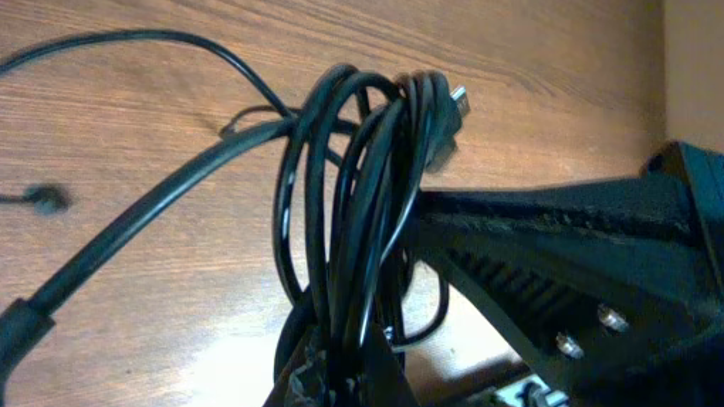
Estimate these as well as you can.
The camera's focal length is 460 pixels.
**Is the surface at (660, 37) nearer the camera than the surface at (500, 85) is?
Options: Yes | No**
No

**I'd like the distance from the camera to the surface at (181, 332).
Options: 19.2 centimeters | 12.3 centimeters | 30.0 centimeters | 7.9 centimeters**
30.0 centimeters

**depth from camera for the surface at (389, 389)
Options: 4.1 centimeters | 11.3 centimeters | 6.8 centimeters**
6.8 centimeters

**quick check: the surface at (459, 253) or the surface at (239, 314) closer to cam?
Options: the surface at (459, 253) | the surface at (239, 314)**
the surface at (459, 253)

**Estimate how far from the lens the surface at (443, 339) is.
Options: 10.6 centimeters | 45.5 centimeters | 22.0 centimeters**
45.5 centimeters

